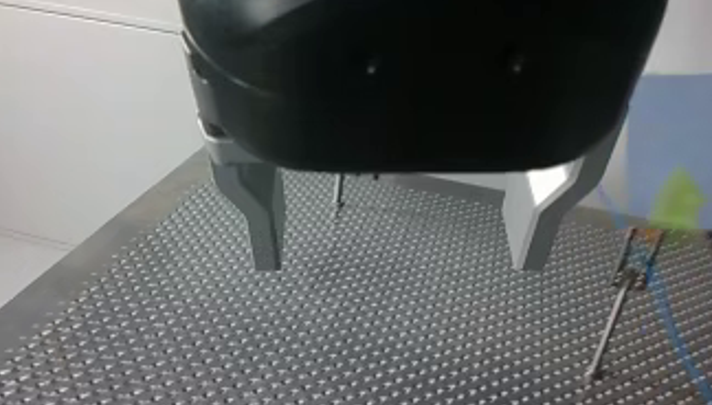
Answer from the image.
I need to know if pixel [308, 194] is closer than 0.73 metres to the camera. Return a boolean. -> False
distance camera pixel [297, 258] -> 0.809 metres
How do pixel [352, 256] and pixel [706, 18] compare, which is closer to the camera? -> Pixel [352, 256]
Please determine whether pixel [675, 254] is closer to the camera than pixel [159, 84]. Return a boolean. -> True
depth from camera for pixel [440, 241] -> 0.885 metres
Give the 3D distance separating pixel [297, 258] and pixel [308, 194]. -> 0.174 metres
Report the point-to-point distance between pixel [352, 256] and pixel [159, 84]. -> 1.003 metres
